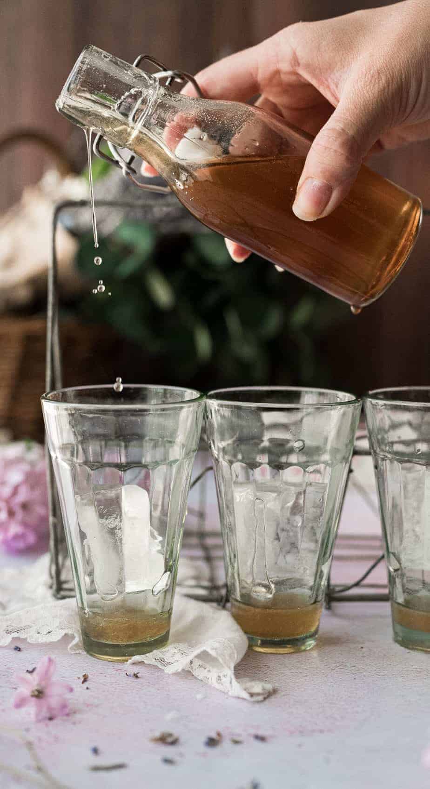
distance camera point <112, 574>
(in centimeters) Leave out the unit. 64
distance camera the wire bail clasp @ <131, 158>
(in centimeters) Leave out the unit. 70
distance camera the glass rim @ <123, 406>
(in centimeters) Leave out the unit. 62
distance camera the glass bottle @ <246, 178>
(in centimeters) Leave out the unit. 64
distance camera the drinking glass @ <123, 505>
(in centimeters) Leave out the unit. 64
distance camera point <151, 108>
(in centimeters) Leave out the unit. 65
